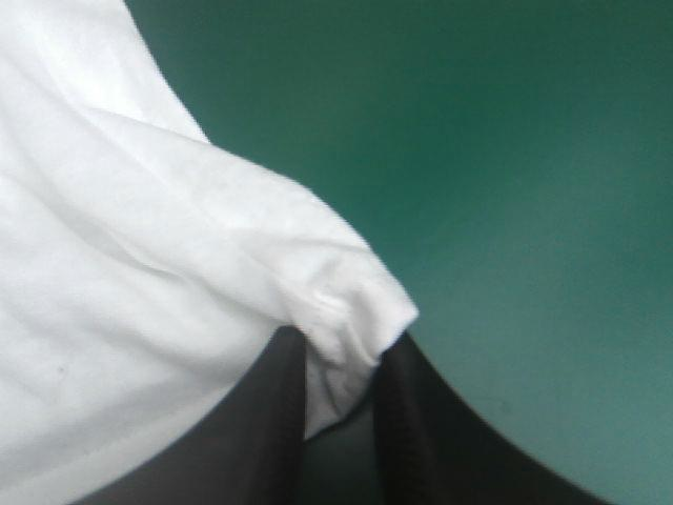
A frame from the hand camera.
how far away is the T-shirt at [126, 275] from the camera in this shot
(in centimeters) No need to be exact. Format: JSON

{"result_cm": 13}

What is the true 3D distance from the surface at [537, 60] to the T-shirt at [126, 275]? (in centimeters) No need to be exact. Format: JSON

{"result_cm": 14}

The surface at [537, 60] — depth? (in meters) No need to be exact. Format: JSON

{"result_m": 0.16}

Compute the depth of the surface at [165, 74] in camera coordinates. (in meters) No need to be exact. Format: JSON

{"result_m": 0.17}

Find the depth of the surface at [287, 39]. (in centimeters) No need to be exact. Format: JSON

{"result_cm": 17}

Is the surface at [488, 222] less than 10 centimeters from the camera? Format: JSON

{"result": false}

